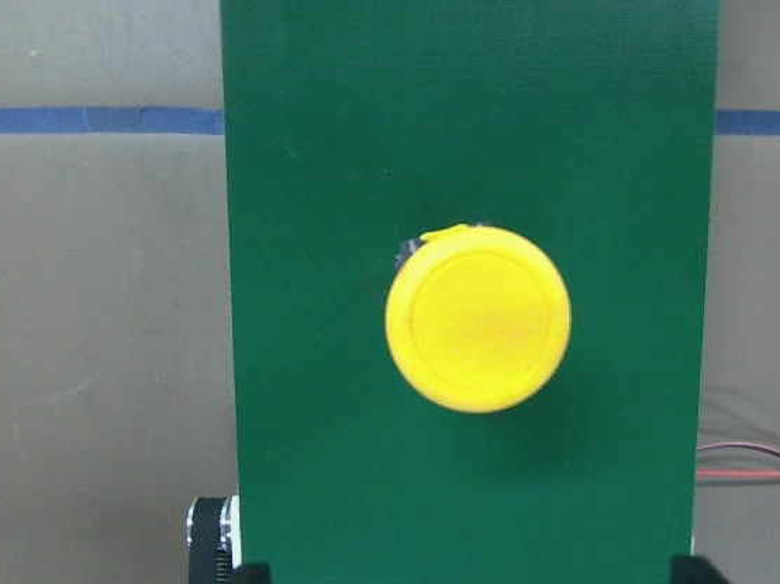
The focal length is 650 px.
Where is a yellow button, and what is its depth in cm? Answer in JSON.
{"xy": [479, 310], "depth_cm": 15.6}
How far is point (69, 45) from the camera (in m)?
0.26
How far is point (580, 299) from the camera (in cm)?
20.4
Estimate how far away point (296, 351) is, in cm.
20.4
